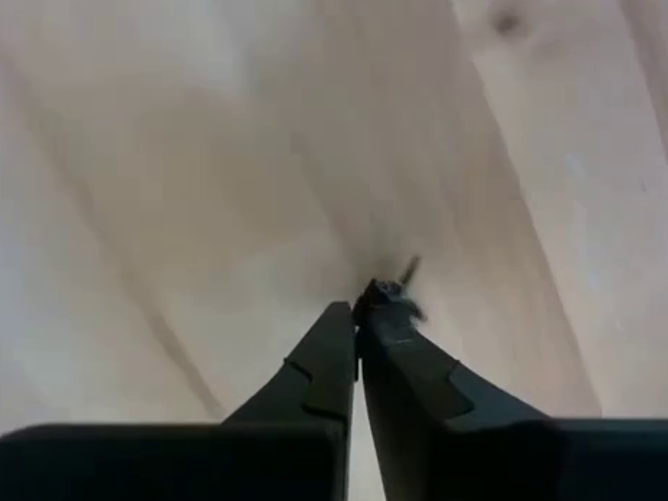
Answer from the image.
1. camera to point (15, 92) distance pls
Estimated at 98 mm.
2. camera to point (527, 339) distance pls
Estimated at 122 mm.
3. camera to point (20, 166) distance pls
Estimated at 103 mm.
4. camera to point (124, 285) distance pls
Estimated at 113 mm.
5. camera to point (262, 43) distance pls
Estimated at 97 mm.
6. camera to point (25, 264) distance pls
Estimated at 111 mm.
